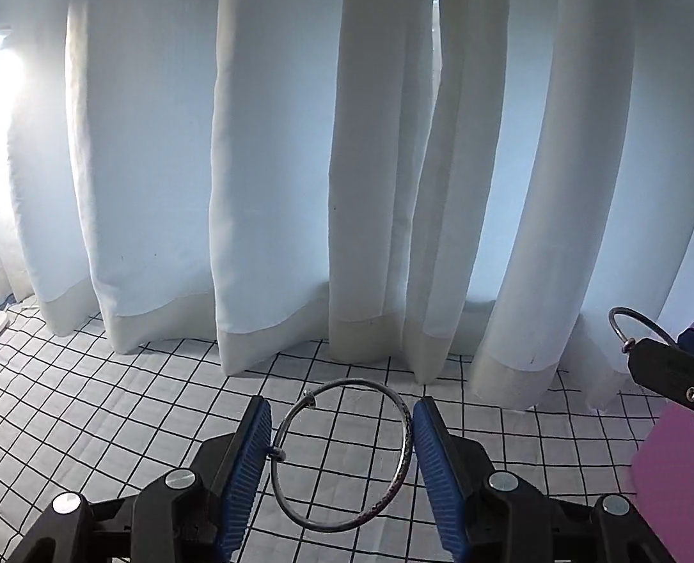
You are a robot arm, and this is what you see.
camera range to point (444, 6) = 27.4 centimetres
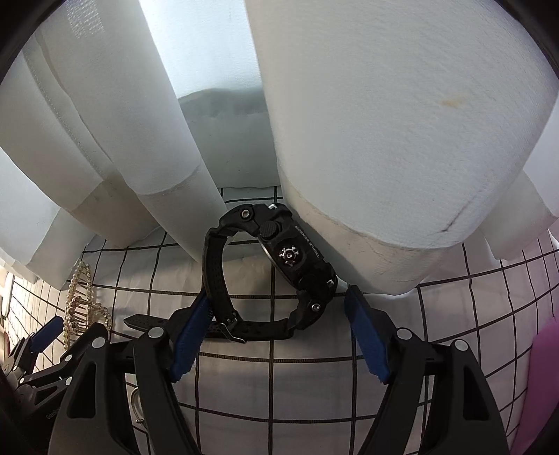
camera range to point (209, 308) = 9.9 centimetres
